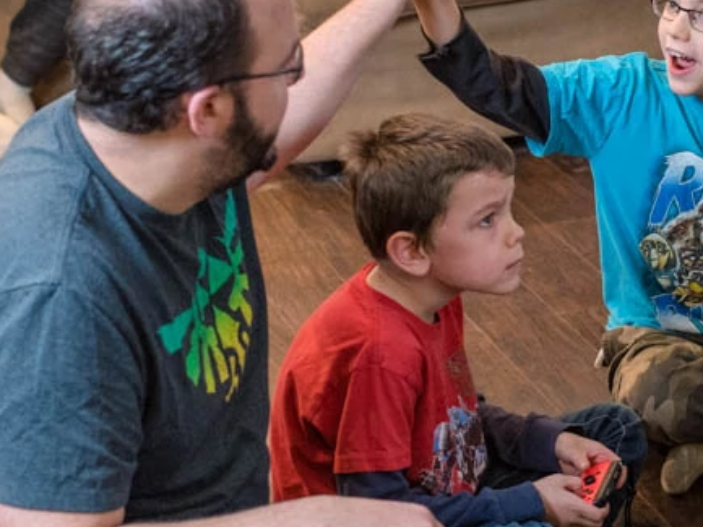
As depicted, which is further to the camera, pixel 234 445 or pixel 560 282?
pixel 560 282

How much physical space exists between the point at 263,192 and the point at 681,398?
125 centimetres

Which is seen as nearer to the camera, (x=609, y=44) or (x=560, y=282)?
(x=560, y=282)

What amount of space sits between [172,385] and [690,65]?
978mm

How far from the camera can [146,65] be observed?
1.25 metres

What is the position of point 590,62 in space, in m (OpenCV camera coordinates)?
(0.31, -0.26, 2.12)

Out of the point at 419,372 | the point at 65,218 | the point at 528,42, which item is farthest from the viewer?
the point at 528,42

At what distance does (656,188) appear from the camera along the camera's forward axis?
6.89ft

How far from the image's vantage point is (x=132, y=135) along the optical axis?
1.29 m

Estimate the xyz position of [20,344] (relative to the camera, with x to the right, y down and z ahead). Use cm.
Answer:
(-24, 6, 121)

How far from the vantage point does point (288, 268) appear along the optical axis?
9.22ft

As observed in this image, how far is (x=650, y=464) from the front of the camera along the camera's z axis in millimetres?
2177

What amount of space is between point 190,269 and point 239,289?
12 cm

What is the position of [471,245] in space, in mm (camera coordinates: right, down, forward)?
(133, -20, 1800)

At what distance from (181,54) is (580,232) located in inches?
67.8

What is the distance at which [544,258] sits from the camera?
278 cm

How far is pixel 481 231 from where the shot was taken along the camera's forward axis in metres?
1.81

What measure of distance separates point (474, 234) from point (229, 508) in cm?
49

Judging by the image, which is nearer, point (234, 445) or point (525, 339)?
point (234, 445)

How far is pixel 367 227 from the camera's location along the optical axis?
6.01 feet

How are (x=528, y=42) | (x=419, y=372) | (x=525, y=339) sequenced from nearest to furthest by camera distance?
(x=419, y=372)
(x=525, y=339)
(x=528, y=42)

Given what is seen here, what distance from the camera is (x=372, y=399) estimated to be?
1.74 metres

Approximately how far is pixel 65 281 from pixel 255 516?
244mm
